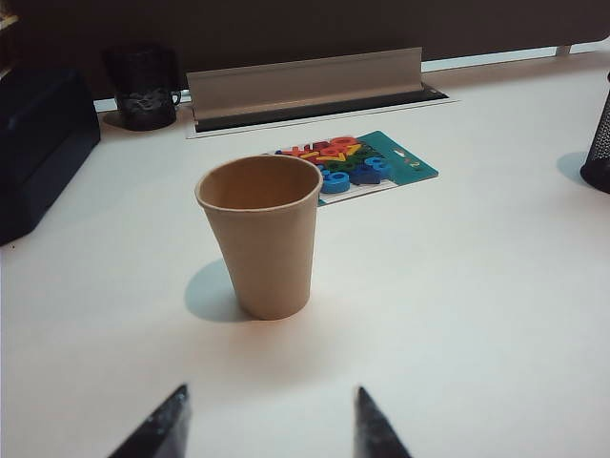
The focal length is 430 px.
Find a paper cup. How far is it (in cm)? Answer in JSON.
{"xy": [257, 199], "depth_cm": 30.3}
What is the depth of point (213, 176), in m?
0.277
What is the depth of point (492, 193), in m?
0.418
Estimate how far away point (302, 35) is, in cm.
66.2
